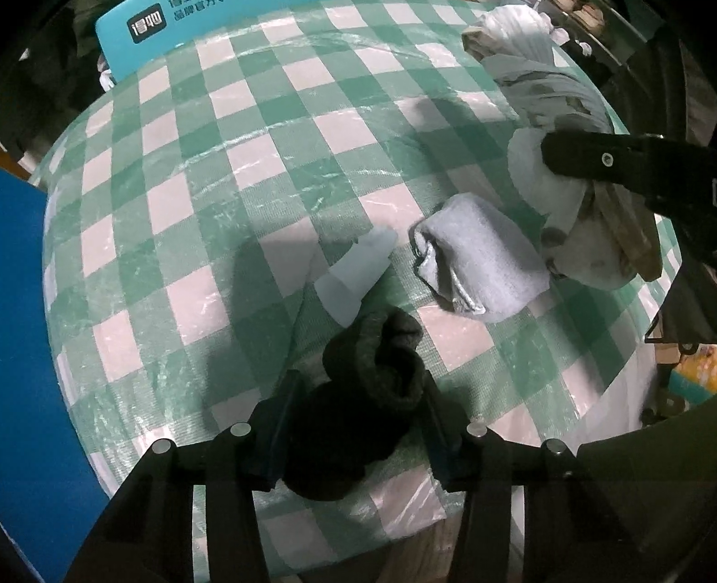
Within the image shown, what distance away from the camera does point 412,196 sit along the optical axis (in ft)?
0.511

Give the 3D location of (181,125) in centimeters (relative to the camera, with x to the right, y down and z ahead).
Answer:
(-12.8, -12.3, 14.6)

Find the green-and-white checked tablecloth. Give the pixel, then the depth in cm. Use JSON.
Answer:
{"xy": [186, 216], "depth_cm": 13.9}

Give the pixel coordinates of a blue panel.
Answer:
(22, 339)

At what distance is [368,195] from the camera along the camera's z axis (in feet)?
0.505

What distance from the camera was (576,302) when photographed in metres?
0.142

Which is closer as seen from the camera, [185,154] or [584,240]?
[584,240]

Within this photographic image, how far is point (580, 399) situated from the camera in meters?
0.133

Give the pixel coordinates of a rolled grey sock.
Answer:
(486, 261)

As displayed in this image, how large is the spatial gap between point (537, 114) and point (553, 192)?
0.112 ft

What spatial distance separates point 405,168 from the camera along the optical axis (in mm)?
159

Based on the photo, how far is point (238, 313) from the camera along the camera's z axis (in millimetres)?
134

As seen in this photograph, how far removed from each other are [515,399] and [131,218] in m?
0.260

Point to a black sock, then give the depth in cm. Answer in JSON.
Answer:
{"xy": [359, 407], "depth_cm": 8.8}

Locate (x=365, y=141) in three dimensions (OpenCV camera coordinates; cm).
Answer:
(0.4, -9.6, 16.0)

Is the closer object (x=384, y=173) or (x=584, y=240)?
(x=584, y=240)

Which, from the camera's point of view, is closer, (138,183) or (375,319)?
(375,319)

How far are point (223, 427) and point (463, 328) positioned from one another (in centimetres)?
13.6

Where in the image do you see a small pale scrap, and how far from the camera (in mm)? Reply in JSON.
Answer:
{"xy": [359, 275], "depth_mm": 136}

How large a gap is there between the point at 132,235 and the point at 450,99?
0.246 m

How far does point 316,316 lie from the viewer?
136mm

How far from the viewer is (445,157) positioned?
0.163 m
